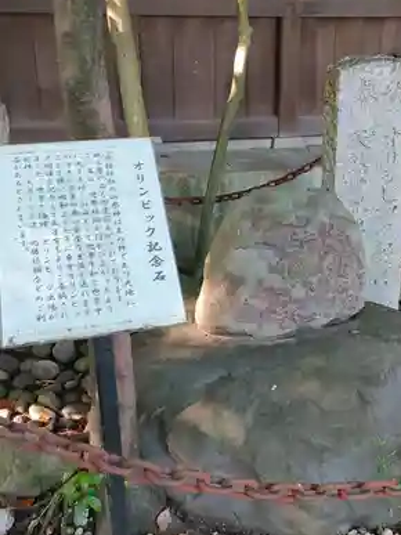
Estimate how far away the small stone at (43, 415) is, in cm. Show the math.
Endpoints: (28, 410), (54, 419)
Real size: about 12.1 cm
Apparent size = sqrt((54 - 28)^2 + (419 - 410)^2) = 28 px
Focal length: about 780 px
Depth = focal length * real size / apparent size = 780 * 12.1 / 28 = 337.1 cm
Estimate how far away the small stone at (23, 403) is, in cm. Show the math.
Endpoints: (23, 390), (23, 413)
Real size: about 10.4 cm
Apparent size = 413 - 390 = 23 px
Depth = focal length * real size / apparent size = 780 * 10.4 / 23 = 352.7 cm
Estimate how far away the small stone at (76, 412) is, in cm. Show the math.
Endpoints: (60, 411), (89, 411)
Real size: about 12.5 cm
Apparent size = 89 - 60 = 29 px
Depth = focal length * real size / apparent size = 780 * 12.5 / 29 = 336.2 cm
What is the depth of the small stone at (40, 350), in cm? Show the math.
Endpoints: (30, 350), (51, 350)
Real size: about 10.6 cm
Apparent size = 51 - 30 = 21 px
Depth = focal length * real size / apparent size = 780 * 10.6 / 21 = 393.7 cm
